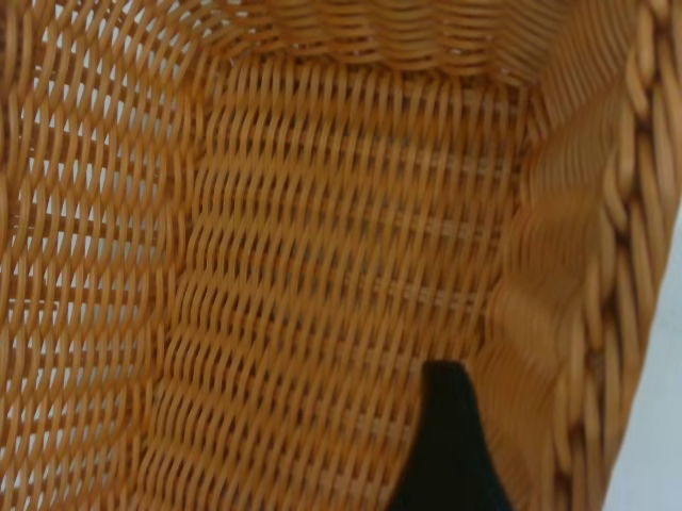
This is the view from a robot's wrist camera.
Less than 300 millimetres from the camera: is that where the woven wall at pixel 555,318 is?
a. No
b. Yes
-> b
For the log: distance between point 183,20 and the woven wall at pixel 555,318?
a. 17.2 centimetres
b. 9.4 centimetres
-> a
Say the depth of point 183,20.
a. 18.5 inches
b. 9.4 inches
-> b
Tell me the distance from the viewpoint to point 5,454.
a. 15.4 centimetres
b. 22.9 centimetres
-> b
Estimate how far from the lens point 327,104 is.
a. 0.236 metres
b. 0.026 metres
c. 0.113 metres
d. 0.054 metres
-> a
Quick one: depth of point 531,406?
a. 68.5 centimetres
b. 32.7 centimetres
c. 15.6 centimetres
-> c
